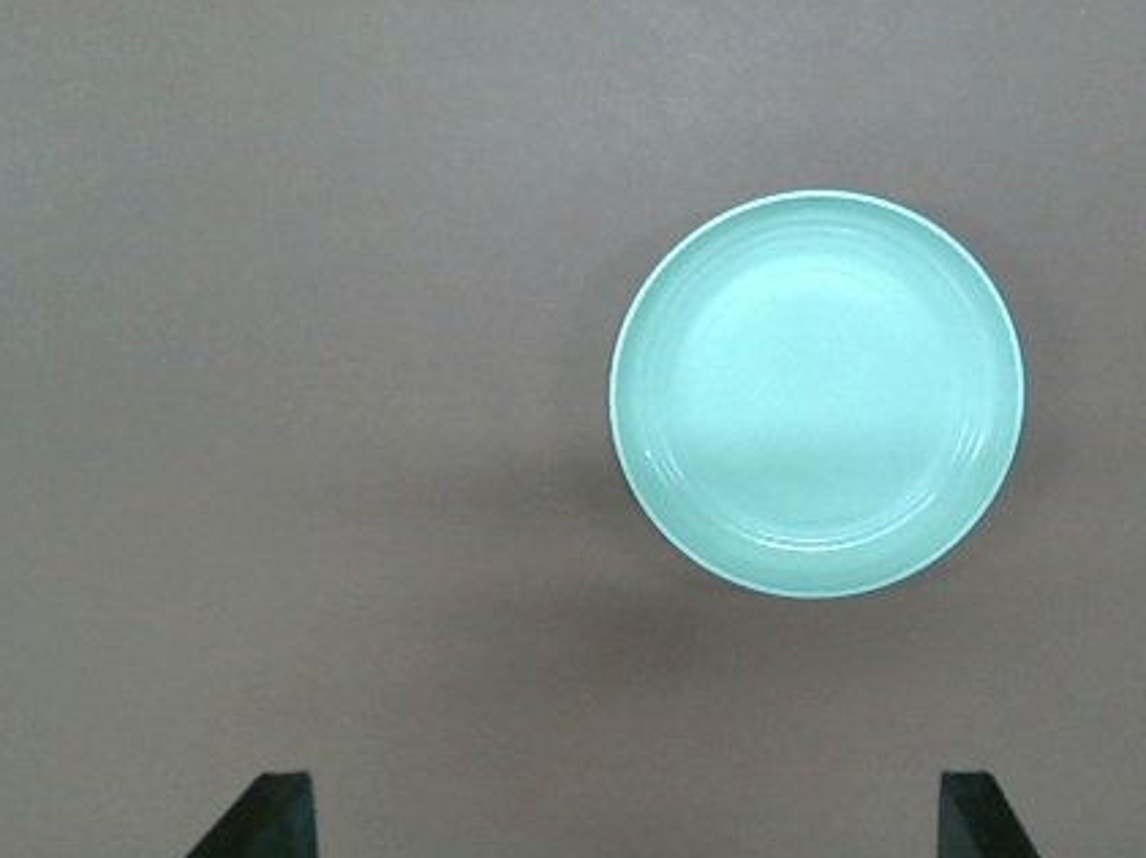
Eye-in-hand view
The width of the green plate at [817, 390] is 19.5 centimetres.
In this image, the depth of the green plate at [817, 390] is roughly 52.1 centimetres.
